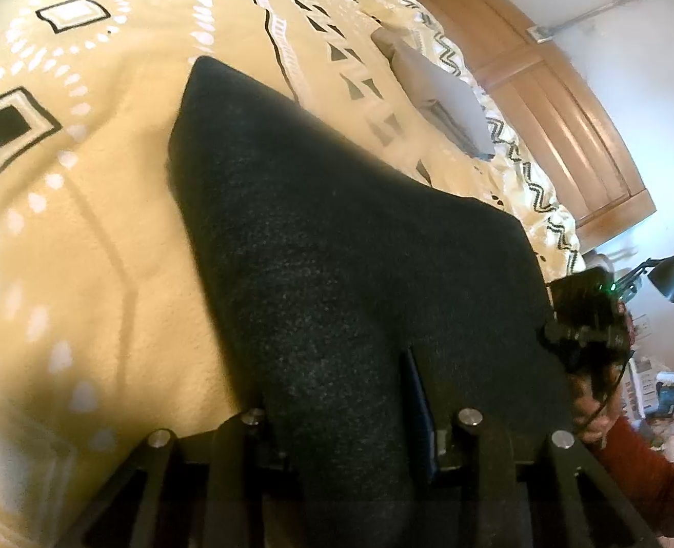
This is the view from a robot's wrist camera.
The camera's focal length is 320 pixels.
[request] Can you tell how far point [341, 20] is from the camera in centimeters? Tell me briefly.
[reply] 48 centimeters.
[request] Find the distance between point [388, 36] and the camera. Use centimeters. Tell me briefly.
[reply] The depth is 61 centimeters.
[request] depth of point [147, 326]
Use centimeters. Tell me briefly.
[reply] Depth: 8 centimeters.
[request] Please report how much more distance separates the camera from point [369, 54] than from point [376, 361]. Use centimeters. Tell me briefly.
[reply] Depth difference is 37 centimeters.
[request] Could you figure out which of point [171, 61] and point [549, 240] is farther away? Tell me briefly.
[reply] Point [549, 240] is farther.
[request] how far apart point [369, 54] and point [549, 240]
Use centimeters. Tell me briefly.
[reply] Best guess: 51 centimeters.
